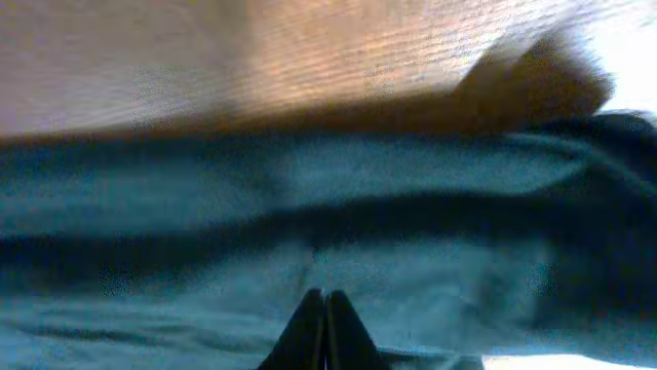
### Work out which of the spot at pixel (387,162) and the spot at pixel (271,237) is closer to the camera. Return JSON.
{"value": "spot at pixel (387,162)"}

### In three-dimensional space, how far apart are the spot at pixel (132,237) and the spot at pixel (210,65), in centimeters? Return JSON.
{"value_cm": 9.7}

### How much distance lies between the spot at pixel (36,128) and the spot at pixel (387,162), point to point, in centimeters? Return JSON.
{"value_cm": 12.6}

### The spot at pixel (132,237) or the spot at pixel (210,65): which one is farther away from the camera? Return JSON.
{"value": "spot at pixel (132,237)"}

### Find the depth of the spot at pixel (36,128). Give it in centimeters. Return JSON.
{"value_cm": 12.0}

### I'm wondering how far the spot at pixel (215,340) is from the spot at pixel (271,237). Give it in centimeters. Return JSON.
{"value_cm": 9.7}

